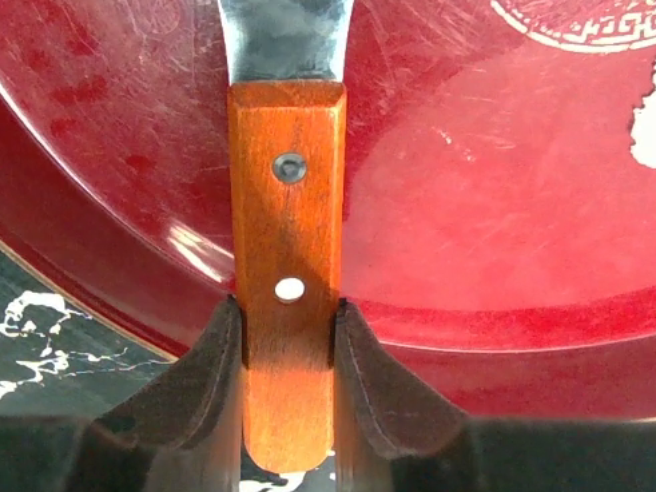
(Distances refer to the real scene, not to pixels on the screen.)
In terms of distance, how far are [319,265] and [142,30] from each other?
0.063 m

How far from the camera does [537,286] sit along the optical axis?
6.87 inches

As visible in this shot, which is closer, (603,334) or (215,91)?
(215,91)

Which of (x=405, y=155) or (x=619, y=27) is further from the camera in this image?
(x=405, y=155)

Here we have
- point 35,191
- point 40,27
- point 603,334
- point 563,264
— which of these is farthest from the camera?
point 603,334

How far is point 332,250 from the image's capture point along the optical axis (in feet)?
0.413

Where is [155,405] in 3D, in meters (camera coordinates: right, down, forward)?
(-0.024, 0.022, 0.080)

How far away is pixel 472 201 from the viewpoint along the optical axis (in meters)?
0.153

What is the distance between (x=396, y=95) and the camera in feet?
0.433

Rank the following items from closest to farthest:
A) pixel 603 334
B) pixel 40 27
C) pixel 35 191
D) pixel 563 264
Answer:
pixel 40 27
pixel 35 191
pixel 563 264
pixel 603 334

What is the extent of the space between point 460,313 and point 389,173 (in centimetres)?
5.9

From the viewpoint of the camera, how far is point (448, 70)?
0.419 feet

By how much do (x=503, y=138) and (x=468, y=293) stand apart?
5.4 centimetres

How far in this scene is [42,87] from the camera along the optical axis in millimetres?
128

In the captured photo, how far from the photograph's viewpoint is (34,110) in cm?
13.2

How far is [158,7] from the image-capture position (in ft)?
0.383

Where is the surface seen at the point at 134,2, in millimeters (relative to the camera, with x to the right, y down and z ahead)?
(-40, -50, 116)

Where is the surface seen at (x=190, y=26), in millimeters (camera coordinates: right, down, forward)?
(-29, -46, 119)

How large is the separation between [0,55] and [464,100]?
0.340 ft

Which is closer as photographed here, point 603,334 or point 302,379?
point 302,379

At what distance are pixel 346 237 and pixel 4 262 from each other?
10.4 centimetres

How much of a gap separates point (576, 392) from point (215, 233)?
0.123 meters

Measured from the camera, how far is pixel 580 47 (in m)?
0.125
